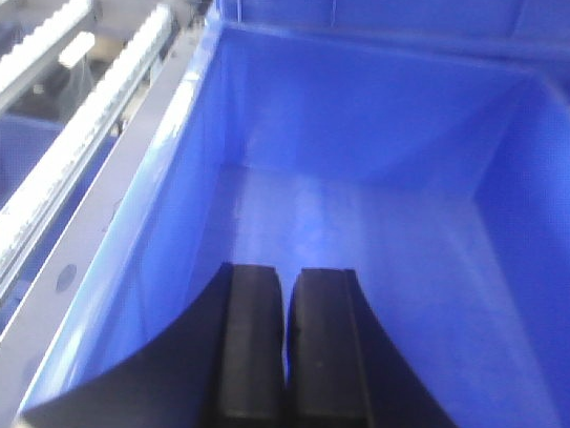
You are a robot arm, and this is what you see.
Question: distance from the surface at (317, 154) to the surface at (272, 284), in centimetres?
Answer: Roughly 50.2 cm.

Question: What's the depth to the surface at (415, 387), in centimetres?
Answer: Looks like 8.1 cm.

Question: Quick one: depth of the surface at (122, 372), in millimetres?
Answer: I'd estimate 77 mm.

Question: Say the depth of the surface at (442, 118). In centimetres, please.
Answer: About 57.2 cm.

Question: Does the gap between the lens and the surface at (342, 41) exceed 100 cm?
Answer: no

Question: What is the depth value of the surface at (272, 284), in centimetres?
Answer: I'd say 11.0 cm.

